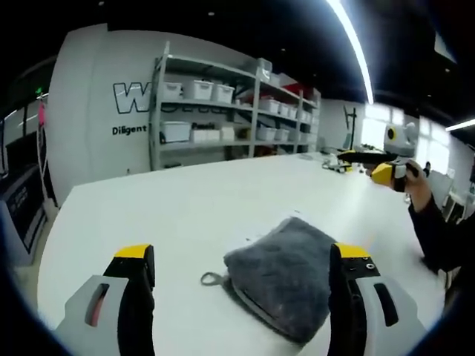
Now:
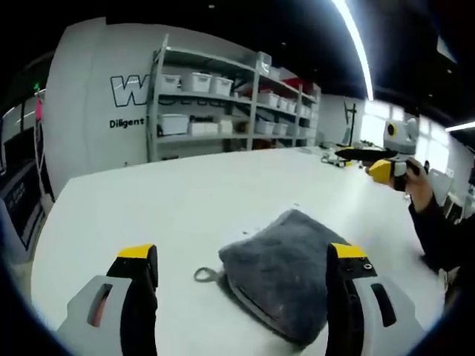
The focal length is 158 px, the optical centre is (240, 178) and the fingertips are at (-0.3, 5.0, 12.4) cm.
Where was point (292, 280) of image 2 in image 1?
[290, 284]
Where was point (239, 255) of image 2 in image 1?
[242, 261]
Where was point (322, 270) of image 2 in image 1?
[321, 273]
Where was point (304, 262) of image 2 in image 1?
[303, 266]
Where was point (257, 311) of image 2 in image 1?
[259, 312]
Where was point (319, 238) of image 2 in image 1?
[317, 244]
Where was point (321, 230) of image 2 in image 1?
[320, 236]
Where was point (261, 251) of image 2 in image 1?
[262, 257]
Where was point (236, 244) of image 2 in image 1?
[239, 250]
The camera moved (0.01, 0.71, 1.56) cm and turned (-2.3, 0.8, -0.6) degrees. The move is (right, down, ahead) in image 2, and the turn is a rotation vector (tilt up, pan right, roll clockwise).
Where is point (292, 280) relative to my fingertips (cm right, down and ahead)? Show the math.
In image 1: (290, 284)
Lens distortion: too large to triangulate
Depth by eye ≈ 14.8 cm
Right of the camera ≈ 6.0 cm
Down from the camera ≈ 11.9 cm
From the fingertips = (right, down, depth) - fingertips = (6.0, 11.9, 14.8) - (-0.3, 5.0, 12.4) = (6.3, 6.9, 2.4) cm
Between the fingers? no
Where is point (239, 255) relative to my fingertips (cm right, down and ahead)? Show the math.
In image 1: (242, 261)
Lens distortion: small
Without the rotation = (242, 261) rotated by (2.3, -0.8, 0.6) degrees = (239, 253)
Disparity in y = 253 - 255 = -2 px, too small to triangulate
Depth by eye ≈ 18.0 cm
Right of the camera ≈ -0.1 cm
Down from the camera ≈ 9.7 cm
From the fingertips = (right, down, depth) - fingertips = (-0.1, 9.7, 18.0) - (-0.3, 5.0, 12.4) = (0.2, 4.7, 5.6) cm
Between the fingers? no
